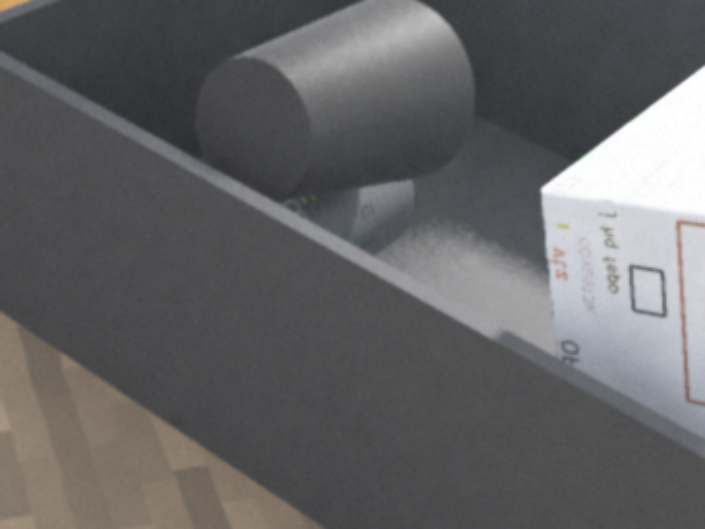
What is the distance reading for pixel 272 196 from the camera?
0.512 metres

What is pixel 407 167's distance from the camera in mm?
553

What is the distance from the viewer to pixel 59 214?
21.29 inches

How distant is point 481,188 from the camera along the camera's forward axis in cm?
71.5

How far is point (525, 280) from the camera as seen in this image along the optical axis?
65.7cm

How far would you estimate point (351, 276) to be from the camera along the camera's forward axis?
1.498 feet

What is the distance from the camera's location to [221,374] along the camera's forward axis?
1.708ft

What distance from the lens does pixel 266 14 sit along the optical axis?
69.6 centimetres

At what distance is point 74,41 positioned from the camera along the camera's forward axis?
0.590 metres
